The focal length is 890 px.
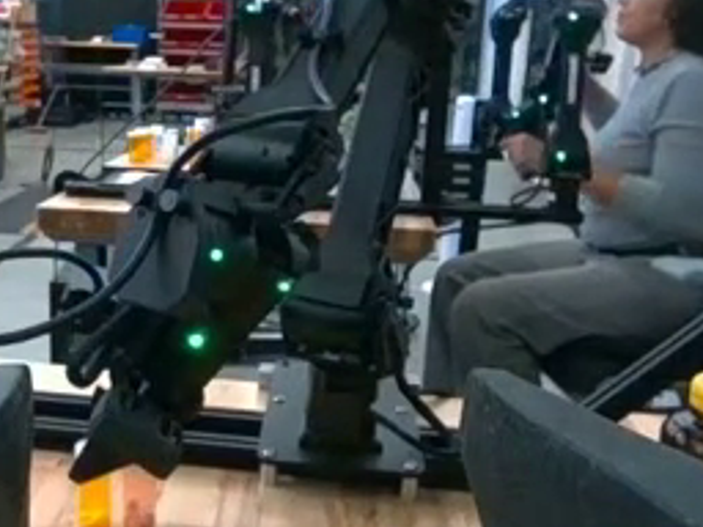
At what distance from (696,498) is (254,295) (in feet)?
1.474

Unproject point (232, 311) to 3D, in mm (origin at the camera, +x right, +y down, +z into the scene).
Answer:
(-70, 28, 514)

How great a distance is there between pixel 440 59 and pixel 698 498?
0.537 metres

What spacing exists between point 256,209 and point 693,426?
0.304 metres

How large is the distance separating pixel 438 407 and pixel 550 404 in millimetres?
696

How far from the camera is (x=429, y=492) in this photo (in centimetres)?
69.4

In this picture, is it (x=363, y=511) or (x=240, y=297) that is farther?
(x=363, y=511)

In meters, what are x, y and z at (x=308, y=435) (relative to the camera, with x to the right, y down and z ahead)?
(-0.036, 0.135, 0.706)

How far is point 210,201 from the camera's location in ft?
1.615

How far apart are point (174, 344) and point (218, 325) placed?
0.028 metres

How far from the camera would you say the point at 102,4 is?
5032 millimetres

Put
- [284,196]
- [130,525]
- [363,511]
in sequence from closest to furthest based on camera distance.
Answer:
[284,196]
[130,525]
[363,511]

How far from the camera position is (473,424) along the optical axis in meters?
0.109

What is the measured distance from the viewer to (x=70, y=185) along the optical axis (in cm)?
184.0

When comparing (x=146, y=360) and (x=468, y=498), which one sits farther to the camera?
(x=468, y=498)

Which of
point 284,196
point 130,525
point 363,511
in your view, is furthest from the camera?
point 363,511

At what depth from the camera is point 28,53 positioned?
16.614 feet

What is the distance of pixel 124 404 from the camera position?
51.4 cm

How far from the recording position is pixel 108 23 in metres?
5.065

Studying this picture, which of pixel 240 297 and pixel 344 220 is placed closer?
pixel 240 297

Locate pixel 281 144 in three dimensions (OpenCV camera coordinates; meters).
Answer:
(-0.041, -0.067, 0.502)

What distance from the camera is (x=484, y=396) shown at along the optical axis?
0.347ft
